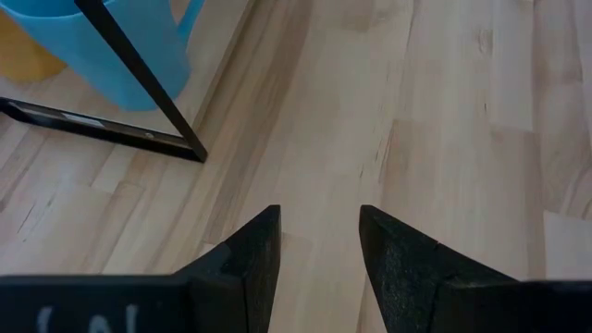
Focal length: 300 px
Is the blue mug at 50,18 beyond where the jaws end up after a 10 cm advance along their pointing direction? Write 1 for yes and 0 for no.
0
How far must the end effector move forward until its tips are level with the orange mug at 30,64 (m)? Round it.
0.16 m
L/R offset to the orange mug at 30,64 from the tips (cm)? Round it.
left 23 cm
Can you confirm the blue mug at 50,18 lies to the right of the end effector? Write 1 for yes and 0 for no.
0
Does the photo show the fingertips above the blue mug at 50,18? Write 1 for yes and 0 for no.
0
